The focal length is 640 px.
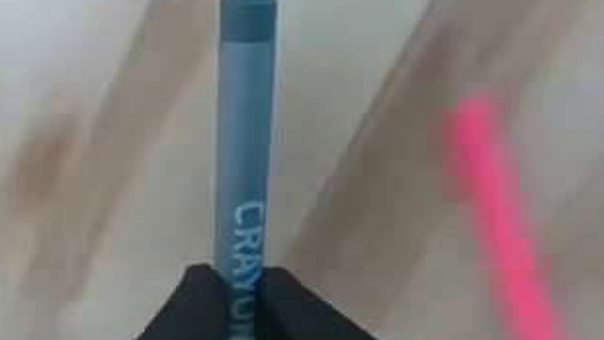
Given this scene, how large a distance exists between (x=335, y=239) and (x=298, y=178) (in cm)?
1.5

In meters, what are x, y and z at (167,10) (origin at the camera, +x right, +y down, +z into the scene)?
(-0.026, -0.030, 0.118)

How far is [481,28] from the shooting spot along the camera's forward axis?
0.131 metres

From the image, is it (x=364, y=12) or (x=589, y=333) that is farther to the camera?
(x=589, y=333)

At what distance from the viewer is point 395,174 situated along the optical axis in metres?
0.134

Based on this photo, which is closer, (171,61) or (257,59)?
(257,59)

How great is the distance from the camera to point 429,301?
0.468 ft

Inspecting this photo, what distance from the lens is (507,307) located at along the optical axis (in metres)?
0.145

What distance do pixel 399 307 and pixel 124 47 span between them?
8.0cm

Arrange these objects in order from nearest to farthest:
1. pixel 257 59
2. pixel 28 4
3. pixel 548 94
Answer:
pixel 257 59, pixel 28 4, pixel 548 94

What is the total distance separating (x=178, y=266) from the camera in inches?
5.11

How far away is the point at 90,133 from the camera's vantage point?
0.120 m

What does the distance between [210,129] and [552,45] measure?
6.8 centimetres

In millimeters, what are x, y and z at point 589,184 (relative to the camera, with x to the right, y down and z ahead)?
(58, 3, 143)

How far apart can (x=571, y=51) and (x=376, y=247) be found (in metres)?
0.054

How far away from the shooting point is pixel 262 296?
9.3cm

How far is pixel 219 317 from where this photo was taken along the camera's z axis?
0.083 meters

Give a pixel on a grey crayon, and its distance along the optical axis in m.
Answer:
(243, 241), 0.095 m
